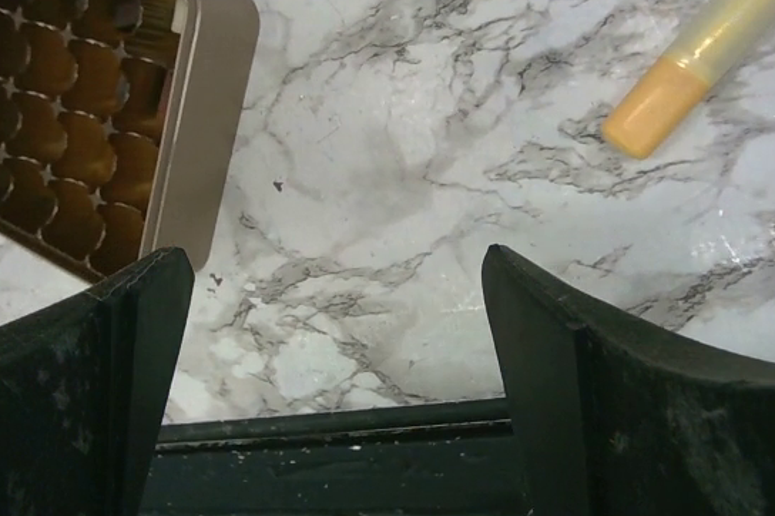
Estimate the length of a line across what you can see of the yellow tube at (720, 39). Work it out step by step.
True size ≈ 2.4 cm
Edges: (695, 17), (741, 57)
Size in pixels = √((741 - 695)² + (57 - 17)²) = 61 px
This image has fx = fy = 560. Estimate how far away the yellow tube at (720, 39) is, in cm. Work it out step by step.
Distance = focal length × true size / size in pixels = 560 × 2.4 / 61 = 22.0 cm
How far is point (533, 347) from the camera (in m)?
0.106
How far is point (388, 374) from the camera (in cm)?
31.6
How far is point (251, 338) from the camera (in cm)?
35.3
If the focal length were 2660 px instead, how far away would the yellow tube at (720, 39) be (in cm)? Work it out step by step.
Distance = focal length × true size / size in pixels = 2660 × 2.4 / 61 = 104.7 cm
